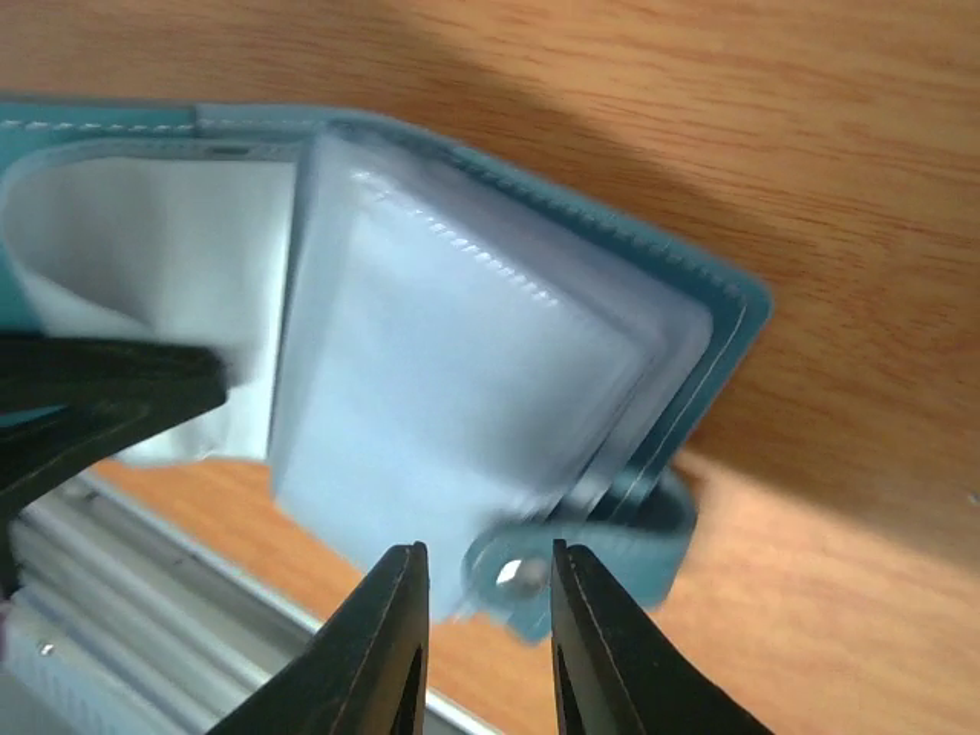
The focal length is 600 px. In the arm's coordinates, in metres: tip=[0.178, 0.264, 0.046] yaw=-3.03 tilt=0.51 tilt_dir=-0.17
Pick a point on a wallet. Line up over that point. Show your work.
Wallet: pixel (475, 359)
Where the gripper would land: (535, 522)
Gap right in the picture ≈ -0.011 m
Gap up in the picture ≈ 0.031 m
Picture right, in the arm's axes = (cos(yaw), sin(yaw)) = (cos(-3.03), sin(-3.03)) = (-0.994, -0.111)
Picture up, in the arm's axes = (-sin(yaw), cos(yaw)) = (0.111, -0.994)
Move = gap right × picture right + gap up × picture up = -0.011 × (-0.994, -0.111) + 0.031 × (0.111, -0.994) = (0.014, -0.030) m
Goal = tip + move = (0.178, 0.264) + (0.014, -0.030) = (0.192, 0.234) m
Distance to move = √(0.014² + (-0.030)²) = 0.033 m
Lined up before moving (within 0.02 m)? 0.033 ≥ 0.02, so no
